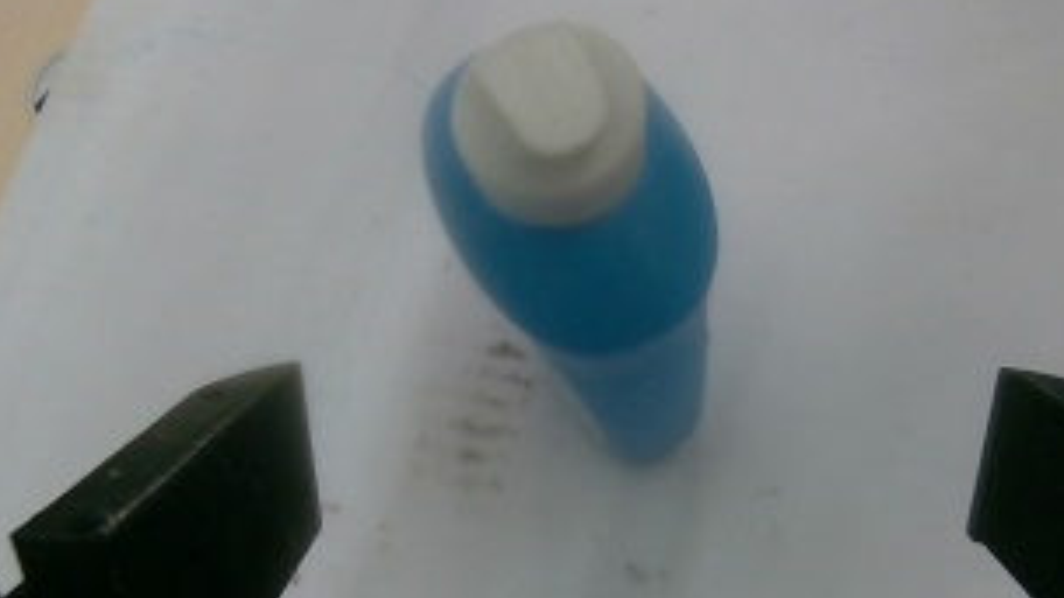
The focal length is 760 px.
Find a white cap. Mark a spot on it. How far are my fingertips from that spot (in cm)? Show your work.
Where the fingertips would meet: pixel (632, 425), depth ≈ 11.4 cm
White cap: pixel (547, 99), depth ≈ 11.6 cm
Forward = object depth − fingertip depth = 11.6 − 11.4 = 0.2 cm
Right of the fingertips ≈ -1.3 cm
Down from the fingertips ≈ -4.9 cm
Total distance = √(forward² + right² + down²) = √(0.2² + (-1.3)² + (-4.9)²) = 5.1 cm
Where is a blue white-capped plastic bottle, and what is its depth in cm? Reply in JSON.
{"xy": [568, 187], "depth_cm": 11.9}
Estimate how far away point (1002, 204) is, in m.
0.303
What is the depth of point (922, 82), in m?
0.319
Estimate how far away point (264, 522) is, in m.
0.084
